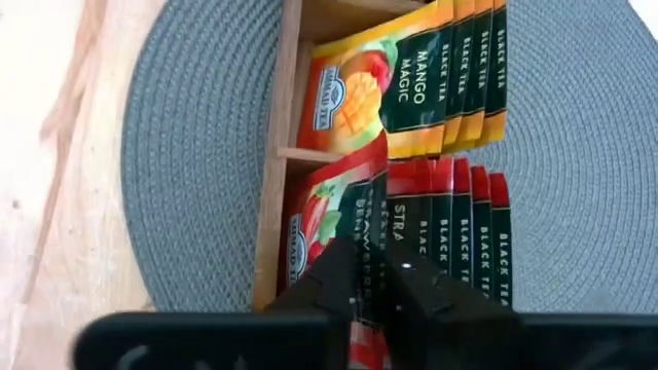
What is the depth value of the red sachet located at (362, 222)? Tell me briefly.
The estimated depth of the red sachet located at (362, 222) from the camera is 0.099 meters.
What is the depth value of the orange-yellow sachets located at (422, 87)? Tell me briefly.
The estimated depth of the orange-yellow sachets located at (422, 87) from the camera is 0.121 meters.
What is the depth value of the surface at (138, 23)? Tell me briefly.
The estimated depth of the surface at (138, 23) from the camera is 0.173 meters.
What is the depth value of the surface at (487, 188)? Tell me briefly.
The estimated depth of the surface at (487, 188) from the camera is 0.116 meters.
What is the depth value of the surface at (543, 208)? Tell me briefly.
The estimated depth of the surface at (543, 208) from the camera is 0.201 meters.
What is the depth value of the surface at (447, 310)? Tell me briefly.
The estimated depth of the surface at (447, 310) from the camera is 0.060 meters.
